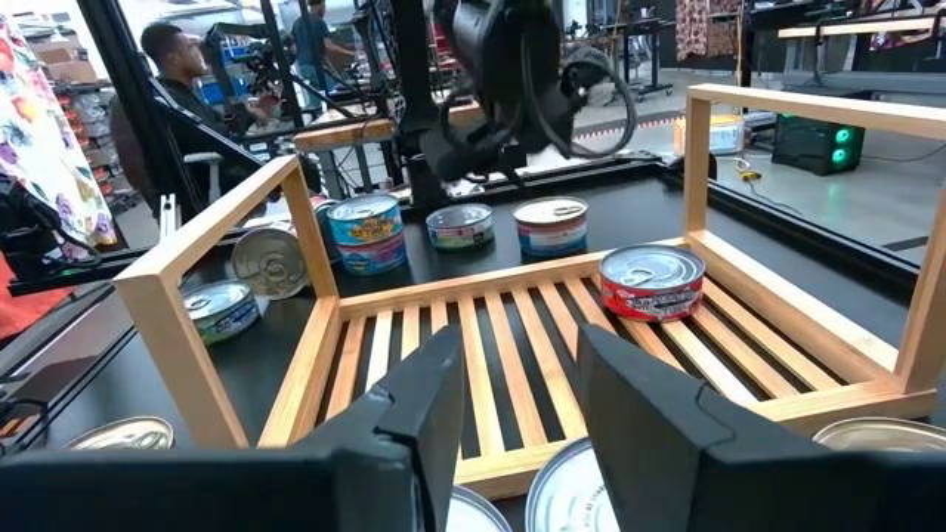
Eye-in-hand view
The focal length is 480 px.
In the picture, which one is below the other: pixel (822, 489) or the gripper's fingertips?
In the picture, pixel (822, 489) is below the gripper's fingertips.

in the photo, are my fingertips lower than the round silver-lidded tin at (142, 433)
No.

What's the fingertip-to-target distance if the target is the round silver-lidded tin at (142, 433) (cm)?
Around 30.8 cm, I'd say.

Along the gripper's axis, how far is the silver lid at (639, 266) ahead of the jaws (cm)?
About 29.9 cm along the axis.

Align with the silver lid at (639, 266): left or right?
Right!

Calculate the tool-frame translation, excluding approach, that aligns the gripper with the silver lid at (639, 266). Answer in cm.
It's 13.7 cm right and 9.2 cm down in the gripper's frame.

